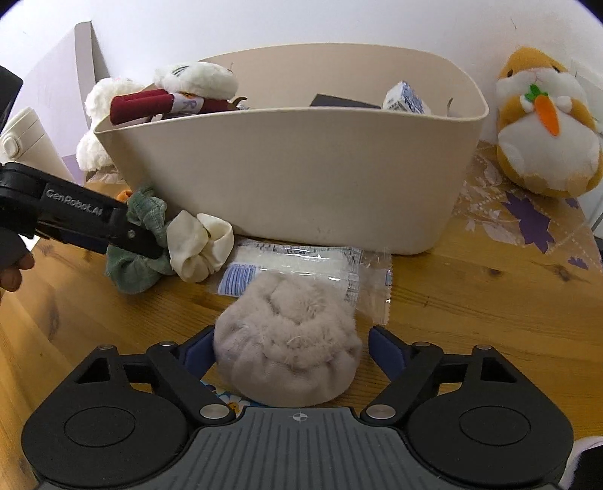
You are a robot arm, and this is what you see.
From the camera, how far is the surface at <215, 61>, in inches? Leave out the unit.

10.4

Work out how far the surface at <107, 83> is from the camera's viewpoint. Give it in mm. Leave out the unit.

281

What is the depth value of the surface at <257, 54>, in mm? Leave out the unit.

254

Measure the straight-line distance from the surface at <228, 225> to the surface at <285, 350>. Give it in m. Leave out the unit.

0.112

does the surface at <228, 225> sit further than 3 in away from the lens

yep

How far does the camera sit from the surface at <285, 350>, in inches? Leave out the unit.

4.4

